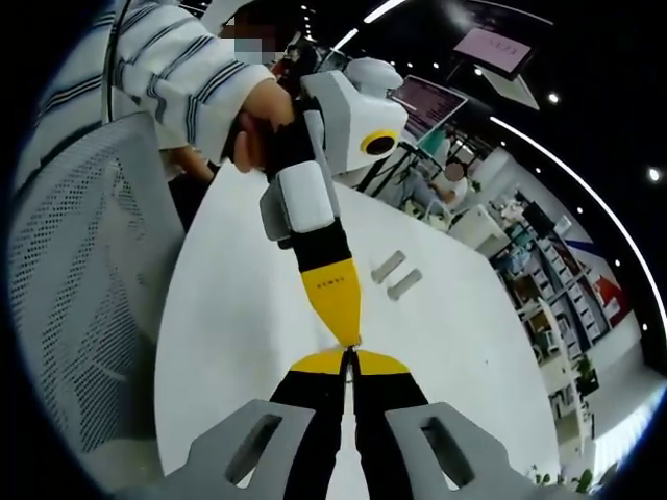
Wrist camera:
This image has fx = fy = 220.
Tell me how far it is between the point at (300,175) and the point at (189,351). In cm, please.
My estimate is 18.7 cm.
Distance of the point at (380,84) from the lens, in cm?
11.7 cm from the camera.
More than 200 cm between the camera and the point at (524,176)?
yep
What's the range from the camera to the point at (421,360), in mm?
301 mm, roughly.
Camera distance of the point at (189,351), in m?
About 0.154 m.
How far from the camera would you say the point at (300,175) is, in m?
It's roughly 0.091 m from the lens.
